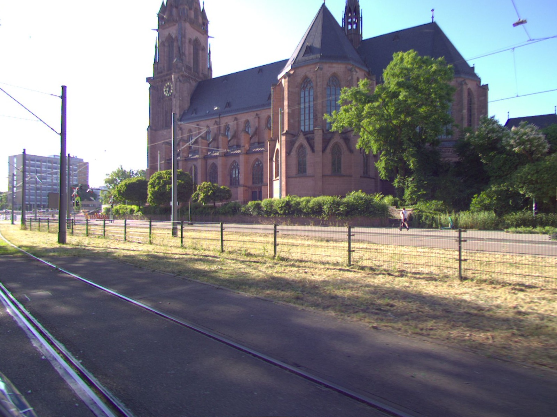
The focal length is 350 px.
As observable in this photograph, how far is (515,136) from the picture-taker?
26.7m

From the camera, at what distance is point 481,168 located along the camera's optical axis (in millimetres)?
35063

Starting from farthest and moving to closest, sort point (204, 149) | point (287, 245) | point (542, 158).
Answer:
point (204, 149) → point (542, 158) → point (287, 245)

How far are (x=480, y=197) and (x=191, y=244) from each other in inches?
1098

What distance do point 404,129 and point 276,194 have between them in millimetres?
14887

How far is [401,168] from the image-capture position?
37.0m

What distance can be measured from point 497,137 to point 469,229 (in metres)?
14.0

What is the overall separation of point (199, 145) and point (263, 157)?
14.1 m

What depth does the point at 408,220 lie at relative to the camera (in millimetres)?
28214

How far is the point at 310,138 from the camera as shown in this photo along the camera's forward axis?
146 ft

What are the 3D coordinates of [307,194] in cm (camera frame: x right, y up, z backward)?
(314, 145, -3748)

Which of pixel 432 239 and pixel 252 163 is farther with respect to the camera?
pixel 252 163

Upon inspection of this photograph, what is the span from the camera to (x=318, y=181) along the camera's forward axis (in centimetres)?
4348

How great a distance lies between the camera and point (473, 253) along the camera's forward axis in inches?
350

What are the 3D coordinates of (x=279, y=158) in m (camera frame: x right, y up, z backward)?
(0.09, 5.69, -41.06)

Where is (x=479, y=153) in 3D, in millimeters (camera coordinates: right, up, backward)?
(20387, 5439, -35578)

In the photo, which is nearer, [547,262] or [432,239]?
[547,262]

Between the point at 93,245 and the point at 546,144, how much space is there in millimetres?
30862

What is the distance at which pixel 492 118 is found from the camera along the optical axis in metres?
29.8

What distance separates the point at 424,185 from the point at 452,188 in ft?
10.0

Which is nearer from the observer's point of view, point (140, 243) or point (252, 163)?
point (140, 243)

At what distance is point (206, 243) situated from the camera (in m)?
10.8

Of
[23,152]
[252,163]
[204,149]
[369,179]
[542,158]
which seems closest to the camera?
[542,158]
